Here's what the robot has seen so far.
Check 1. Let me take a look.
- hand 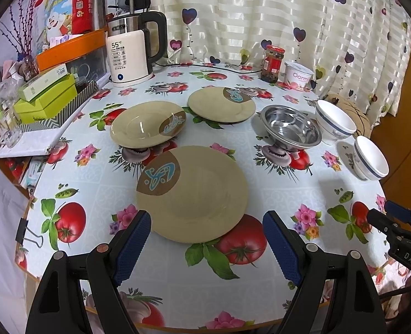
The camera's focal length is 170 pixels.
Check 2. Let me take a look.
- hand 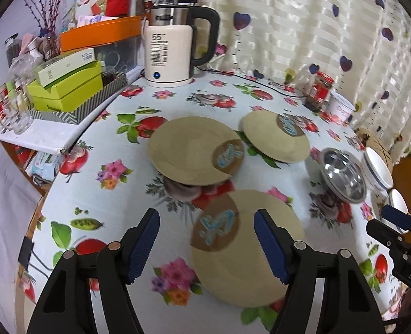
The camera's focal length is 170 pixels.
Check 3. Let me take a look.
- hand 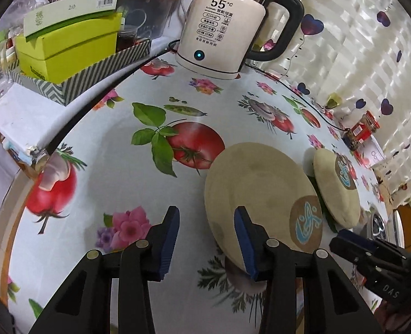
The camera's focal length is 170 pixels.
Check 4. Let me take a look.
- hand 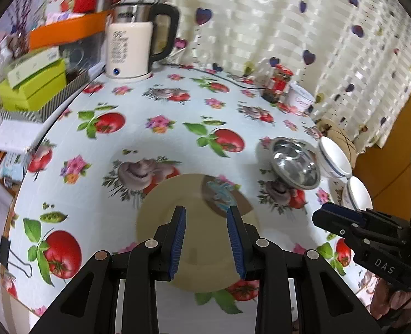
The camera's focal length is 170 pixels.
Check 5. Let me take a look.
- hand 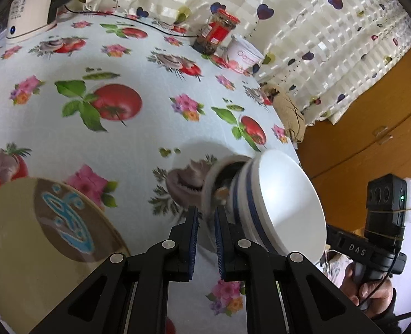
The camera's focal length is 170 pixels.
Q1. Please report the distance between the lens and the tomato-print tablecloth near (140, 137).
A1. 17.3 centimetres

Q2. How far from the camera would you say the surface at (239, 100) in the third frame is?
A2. 26.9 centimetres

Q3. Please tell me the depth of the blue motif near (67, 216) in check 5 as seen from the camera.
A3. 8.2 centimetres

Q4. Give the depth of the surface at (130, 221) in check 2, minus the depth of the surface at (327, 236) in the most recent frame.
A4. 5.7 centimetres

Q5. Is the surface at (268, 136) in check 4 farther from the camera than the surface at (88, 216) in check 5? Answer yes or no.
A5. Yes

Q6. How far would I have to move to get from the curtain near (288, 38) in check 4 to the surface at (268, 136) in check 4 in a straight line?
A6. 42.4 centimetres

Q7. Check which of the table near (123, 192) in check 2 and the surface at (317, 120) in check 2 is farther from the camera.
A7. The surface at (317, 120) in check 2

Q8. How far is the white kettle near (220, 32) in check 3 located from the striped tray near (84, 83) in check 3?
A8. 22.7 centimetres

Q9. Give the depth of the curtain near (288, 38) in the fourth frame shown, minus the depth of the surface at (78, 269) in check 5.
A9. 35.2 centimetres

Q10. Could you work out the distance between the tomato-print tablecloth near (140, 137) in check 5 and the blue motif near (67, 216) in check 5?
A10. 11.4 centimetres

